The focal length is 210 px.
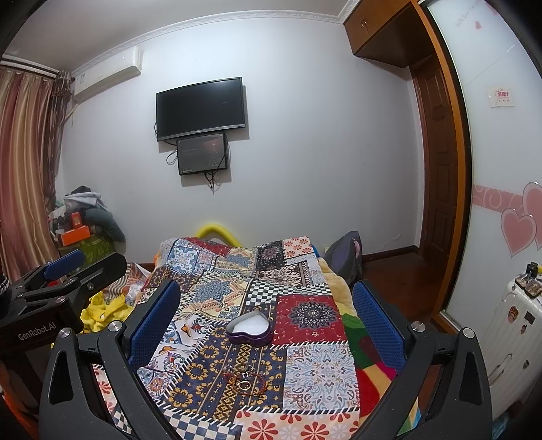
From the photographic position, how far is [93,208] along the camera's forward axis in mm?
1392

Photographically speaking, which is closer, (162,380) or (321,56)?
(162,380)

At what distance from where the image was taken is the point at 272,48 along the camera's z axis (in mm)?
1333

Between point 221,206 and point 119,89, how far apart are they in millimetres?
1574

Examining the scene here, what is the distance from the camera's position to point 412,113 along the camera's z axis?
4.987 feet

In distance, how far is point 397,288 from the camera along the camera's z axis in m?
1.40

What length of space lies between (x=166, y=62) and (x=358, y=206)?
2.19m

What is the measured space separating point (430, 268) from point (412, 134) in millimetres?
1343

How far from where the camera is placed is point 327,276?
2.454 feet

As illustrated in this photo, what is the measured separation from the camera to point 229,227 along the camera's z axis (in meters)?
1.70

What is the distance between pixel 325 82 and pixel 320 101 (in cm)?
20.4

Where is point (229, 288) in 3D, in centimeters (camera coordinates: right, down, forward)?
(-10.6, 19.6, 61.0)

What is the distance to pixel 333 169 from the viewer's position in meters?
1.63

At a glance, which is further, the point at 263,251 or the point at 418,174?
the point at 418,174

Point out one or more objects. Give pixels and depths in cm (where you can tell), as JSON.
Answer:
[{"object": "white suitcase", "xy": [508, 325]}, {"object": "dark bag", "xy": [345, 257], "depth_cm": 151.8}]

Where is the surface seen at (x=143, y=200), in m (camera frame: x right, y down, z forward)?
(-1.053, -0.205, 1.594)

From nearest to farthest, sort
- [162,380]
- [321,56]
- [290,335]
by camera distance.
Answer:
1. [162,380]
2. [290,335]
3. [321,56]

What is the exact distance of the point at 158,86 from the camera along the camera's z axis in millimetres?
1356
